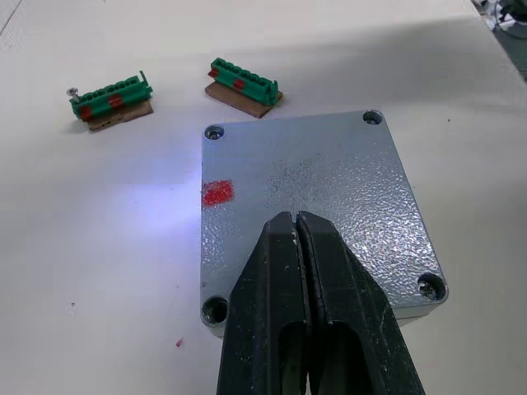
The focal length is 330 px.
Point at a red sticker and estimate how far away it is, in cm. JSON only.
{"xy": [216, 192], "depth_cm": 11.1}
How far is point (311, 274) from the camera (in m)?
0.07
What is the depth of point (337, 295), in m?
0.06
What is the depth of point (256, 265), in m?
0.07
